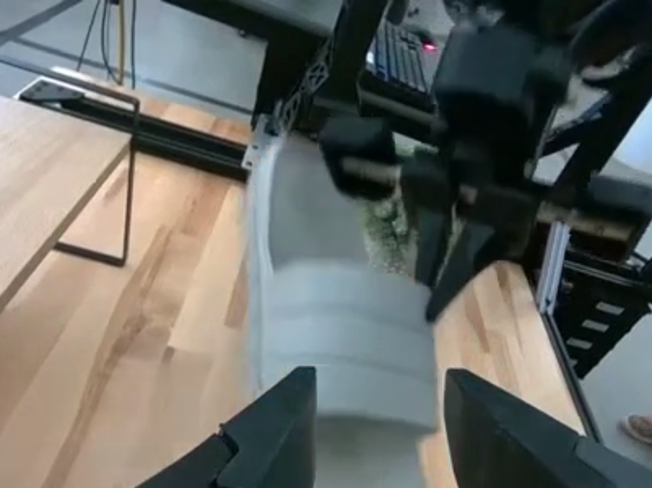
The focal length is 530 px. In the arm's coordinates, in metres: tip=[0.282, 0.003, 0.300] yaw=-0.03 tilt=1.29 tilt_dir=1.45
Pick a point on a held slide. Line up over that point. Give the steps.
Held slide: at (347, 326)
Where the gripper would land: below the picture
Gap right in the picture ≈ 0.020 m
Gap up in the picture ≈ 0.120 m
Picture right, in the arm's axes = (cos(yaw), sin(yaw)) = (cos(-0.03), sin(-0.03)) = (1.000, -0.030)
Picture up, in the arm's axes = (-sin(yaw), cos(yaw)) = (0.030, 1.000)
Move = gap right × picture right + gap up × picture up = 0.020 × (1.000, -0.030) + 0.120 × (0.030, 1.000) = (0.024, 0.119) m
Goal = tip + move = (0.282, 0.003) + (0.024, 0.119) = (0.306, 0.122) m
Length of the move = √(0.024² + 0.119²) = 0.121 m
Lined up before the move (within 0.02 m)? 0.121 ≥ 0.02, so no
